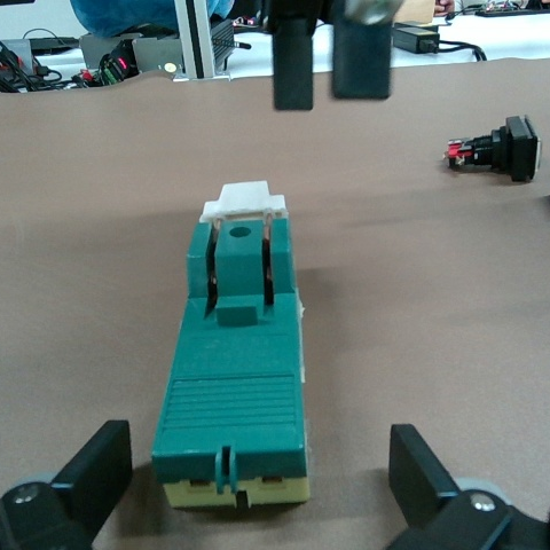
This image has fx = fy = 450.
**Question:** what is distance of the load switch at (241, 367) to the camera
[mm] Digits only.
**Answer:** 143

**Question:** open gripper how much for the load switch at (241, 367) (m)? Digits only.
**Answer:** 0.043

